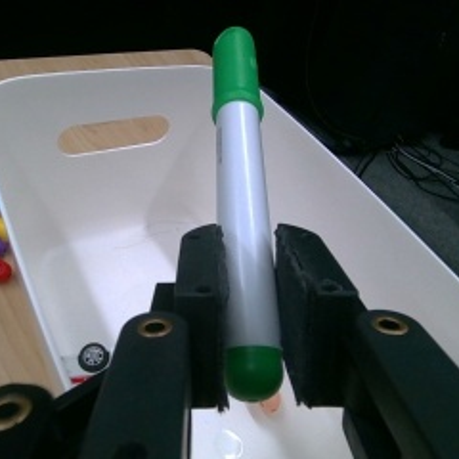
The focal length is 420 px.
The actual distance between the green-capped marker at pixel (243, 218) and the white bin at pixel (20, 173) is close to 21.3 centimetres.
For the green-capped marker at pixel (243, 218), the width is 1.4 centimetres.
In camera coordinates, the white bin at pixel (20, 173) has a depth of 26.9 centimetres.
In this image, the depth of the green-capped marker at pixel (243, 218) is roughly 10.7 centimetres.
